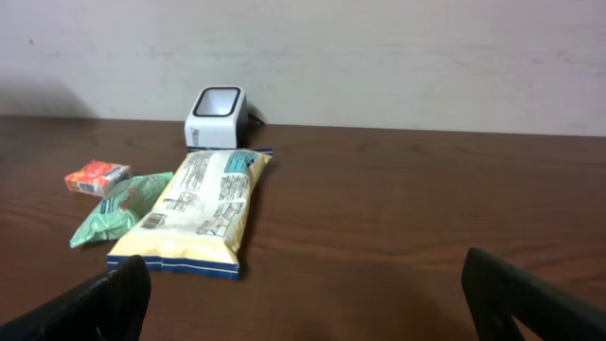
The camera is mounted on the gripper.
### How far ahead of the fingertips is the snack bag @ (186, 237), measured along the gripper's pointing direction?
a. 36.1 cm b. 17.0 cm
b

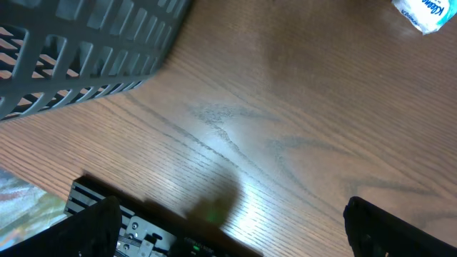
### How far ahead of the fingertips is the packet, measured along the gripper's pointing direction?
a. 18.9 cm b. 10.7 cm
a

